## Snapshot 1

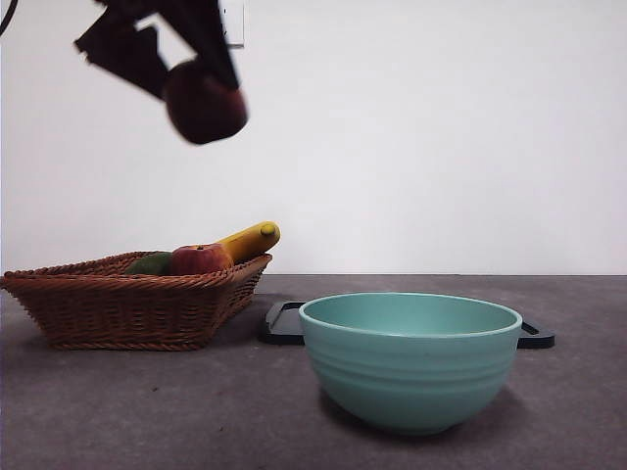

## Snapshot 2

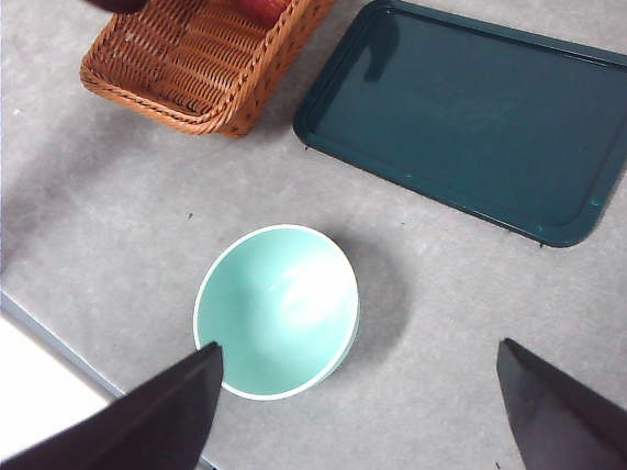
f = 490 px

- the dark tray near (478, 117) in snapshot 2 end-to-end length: 271 mm
